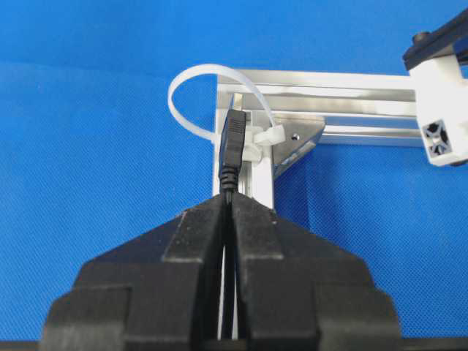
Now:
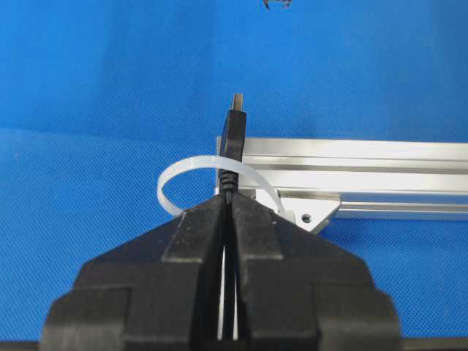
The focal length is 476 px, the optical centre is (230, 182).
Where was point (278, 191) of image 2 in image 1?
[273, 115]
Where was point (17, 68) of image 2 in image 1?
[37, 11]
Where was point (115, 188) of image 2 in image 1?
[128, 115]
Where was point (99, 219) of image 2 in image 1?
[114, 141]
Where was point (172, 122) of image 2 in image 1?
[178, 61]
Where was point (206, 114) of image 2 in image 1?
[209, 55]
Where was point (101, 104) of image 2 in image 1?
[114, 44]
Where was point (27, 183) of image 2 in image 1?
[50, 110]
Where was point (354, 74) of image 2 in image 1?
[342, 24]
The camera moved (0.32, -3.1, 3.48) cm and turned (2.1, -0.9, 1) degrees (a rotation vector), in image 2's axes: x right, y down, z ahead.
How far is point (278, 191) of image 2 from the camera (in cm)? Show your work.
Same point in image 1: (273, 115)
Lens distortion: small
With the camera's turn undone = (273, 115) rotated by (-2.1, 0.9, -1) degrees = (279, 132)
Shift in y = 132 − 191 = -59 px
Pixels from centre = 132 − 182 = -50 px
Depth = (focal length × move down − pixels from centre × move ahead) ÷ shift = (476 × (-3.1) − (-50) × 3.48) ÷ (-59) = (-1475.6 − (-174)) ÷ (-59) = -1301.6 ÷ (-59) = 22.1 cm
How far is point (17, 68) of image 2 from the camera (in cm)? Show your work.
Same point in image 1: (37, 11)
Lens distortion: small
With the camera's turn undone = (37, 11) rotated by (-2.1, 0.9, -1) degrees = (45, 35)
Shift in y = 35 − 68 = -33 px
Pixels from centre = 35 − 182 = -147 px
Depth = (focal length × move down − pixels from centre × move ahead) ÷ shift = (476 × (-3.1) − (-147) × 3.48) ÷ (-33) = (-1475.6 − (-511.56)) ÷ (-33) = -964.04 ÷ (-33) = 29.2 cm
